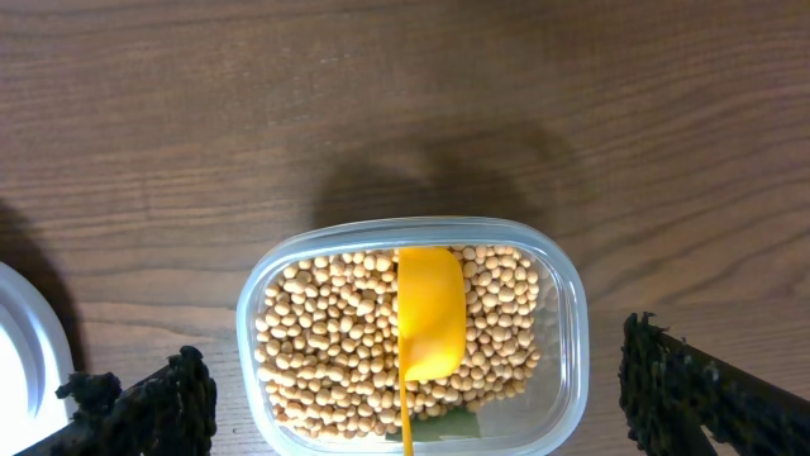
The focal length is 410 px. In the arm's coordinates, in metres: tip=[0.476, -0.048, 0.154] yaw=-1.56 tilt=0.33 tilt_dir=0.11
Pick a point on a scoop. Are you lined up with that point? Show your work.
Scoop: pixel (430, 310)
Where the gripper would land: (409, 278)
Error right in the picture ≈ 0.010 m
Error up in the picture ≈ -0.016 m
Picture right, in the arm's axes = (cos(yaw), sin(yaw)) = (cos(-1.56), sin(-1.56)) = (0.011, -1.000)
Picture up, in the arm's axes = (-sin(yaw), cos(yaw)) = (1.000, 0.011)
Move = error right * picture right + error up * picture up = 0.010 * (0.011, -1.000) + (-0.016) * (1.000, 0.011) = (-0.016, -0.010) m
Goal = tip + move = (0.476, -0.048) + (-0.016, -0.010) = (0.460, -0.058) m
Distance to move = sqrt((-0.016)^2 + (-0.010)^2) = 0.019 m
Lined up (within 0.02 m)? 0.019 < 0.02, so yes
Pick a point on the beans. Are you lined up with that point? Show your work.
Beans: pixel (329, 331)
Where the gripper would land: (409, 278)
Error right in the picture ≈ -0.039 m
Error up in the picture ≈ -0.028 m
Picture right, in the arm's axes = (cos(yaw), sin(yaw)) = (cos(-1.56), sin(-1.56)) = (0.011, -1.000)
Picture up, in the arm's axes = (-sin(yaw), cos(yaw)) = (1.000, 0.011)
Move = error right * picture right + error up * picture up = -0.039 * (0.011, -1.000) + (-0.028) * (1.000, 0.011) = (-0.028, 0.039) m
Goal = tip + move = (0.476, -0.048) + (-0.028, 0.039) = (0.448, -0.009) m
Distance to move = sqrt((-0.028)^2 + 0.039^2) = 0.048 m
Lined up (within 0.02 m)? 0.048 >= 0.02, so no
